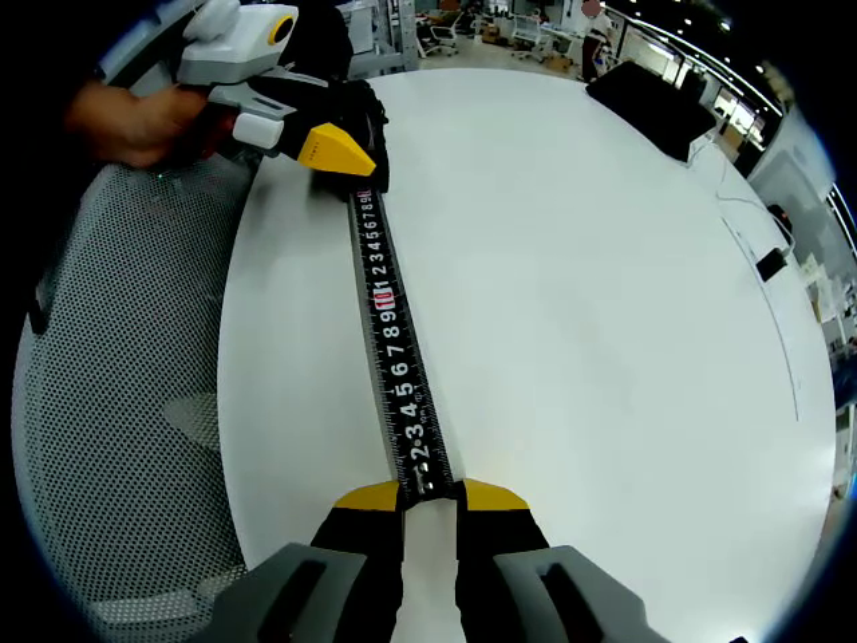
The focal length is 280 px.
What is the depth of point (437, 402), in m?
0.141
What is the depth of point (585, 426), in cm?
13.4
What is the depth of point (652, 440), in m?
0.127
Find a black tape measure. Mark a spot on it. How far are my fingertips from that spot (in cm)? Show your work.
Where the fingertips would meet: pixel (439, 469), depth ≈ 12.5 cm
Black tape measure: pixel (403, 395), depth ≈ 12.2 cm
Forward = object depth - fingertip depth = 12.2 - 12.5 = -0.3 cm
Right of the fingertips ≈ -1.6 cm
Down from the fingertips ≈ -3.7 cm
Straight-line distance = √(forward² + right² + down²) = √((-0.3)² + (-1.6)² + (-3.7)²) = 4.0 cm
